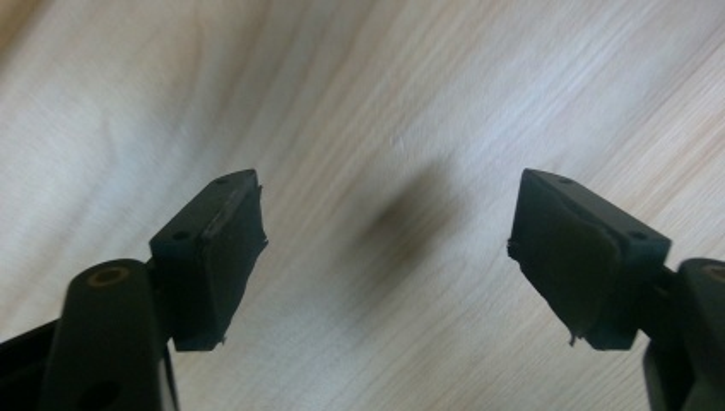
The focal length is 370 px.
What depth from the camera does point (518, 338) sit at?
146mm

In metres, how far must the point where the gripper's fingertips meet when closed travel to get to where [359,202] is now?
0.029

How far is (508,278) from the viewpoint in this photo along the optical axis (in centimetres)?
14.3

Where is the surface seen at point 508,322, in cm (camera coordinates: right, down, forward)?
(5.7, 4.6, 14.5)

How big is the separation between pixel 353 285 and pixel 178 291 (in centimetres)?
8.0

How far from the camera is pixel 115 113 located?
0.132 meters

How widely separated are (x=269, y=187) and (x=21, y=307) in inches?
4.19

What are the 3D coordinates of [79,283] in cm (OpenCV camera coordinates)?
(-5.0, 1.4, 6.6)

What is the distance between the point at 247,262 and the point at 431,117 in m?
0.083

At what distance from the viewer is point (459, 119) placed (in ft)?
0.442

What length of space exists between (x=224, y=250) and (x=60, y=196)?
0.334ft

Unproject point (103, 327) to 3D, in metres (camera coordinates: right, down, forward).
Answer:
(-0.040, 0.019, 0.056)

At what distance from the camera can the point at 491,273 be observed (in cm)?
14.3

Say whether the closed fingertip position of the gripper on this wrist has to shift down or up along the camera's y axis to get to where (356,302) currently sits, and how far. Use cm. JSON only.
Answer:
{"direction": "down", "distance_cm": 3.5}

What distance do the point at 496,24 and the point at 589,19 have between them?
33 millimetres

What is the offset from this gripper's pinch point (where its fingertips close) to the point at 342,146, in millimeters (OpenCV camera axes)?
(-17, -24, 24)

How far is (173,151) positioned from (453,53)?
0.351 feet

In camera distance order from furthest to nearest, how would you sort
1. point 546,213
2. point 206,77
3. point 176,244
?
point 206,77
point 546,213
point 176,244

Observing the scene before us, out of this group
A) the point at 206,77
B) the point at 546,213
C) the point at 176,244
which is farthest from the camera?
the point at 206,77

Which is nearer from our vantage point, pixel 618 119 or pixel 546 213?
pixel 546 213

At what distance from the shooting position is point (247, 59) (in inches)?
5.14

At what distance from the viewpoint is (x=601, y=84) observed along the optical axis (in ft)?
0.439

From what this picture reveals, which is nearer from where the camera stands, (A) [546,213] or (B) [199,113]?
(A) [546,213]

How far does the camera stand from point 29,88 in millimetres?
130

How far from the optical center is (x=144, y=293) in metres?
0.064

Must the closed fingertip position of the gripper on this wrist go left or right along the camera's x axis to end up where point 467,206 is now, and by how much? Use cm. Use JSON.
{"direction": "right", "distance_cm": 2.9}
